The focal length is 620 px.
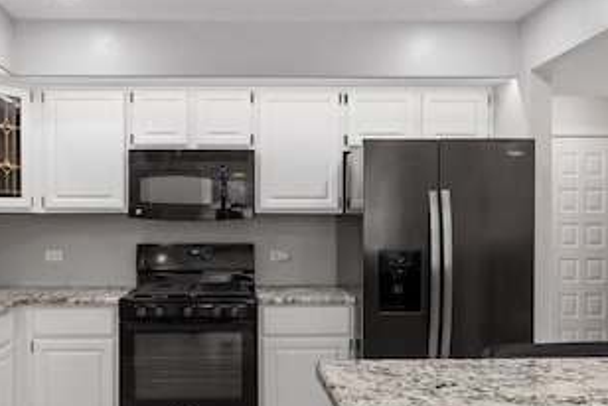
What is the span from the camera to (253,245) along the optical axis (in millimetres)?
4045

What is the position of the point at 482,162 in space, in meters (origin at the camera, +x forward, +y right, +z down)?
(3.38, 0.93, -0.21)

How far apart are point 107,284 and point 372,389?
10.3 feet

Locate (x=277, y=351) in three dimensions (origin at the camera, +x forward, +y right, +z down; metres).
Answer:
(3.46, -0.16, 0.84)

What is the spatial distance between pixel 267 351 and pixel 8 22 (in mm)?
2384

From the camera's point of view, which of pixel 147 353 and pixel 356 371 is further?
pixel 147 353

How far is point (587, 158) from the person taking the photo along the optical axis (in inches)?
226

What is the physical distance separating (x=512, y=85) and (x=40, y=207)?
295cm

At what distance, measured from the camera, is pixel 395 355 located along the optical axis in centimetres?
328

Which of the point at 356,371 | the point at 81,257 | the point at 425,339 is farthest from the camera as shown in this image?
the point at 81,257

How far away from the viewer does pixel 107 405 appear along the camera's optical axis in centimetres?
329

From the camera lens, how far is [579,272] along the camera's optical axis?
5703 mm

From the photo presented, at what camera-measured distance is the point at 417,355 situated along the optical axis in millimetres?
3281

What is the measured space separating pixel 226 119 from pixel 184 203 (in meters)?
0.58

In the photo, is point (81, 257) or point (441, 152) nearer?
point (441, 152)

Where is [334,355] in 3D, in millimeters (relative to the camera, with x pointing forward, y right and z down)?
(3478, 161, 865)

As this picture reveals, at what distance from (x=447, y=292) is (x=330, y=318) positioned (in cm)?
66

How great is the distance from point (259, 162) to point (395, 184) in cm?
89

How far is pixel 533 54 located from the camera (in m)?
3.64

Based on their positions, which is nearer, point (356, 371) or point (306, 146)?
point (356, 371)

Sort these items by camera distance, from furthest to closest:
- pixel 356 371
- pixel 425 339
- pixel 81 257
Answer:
pixel 81 257, pixel 425 339, pixel 356 371

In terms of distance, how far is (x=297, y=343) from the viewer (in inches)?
137

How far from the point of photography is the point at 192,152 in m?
3.66
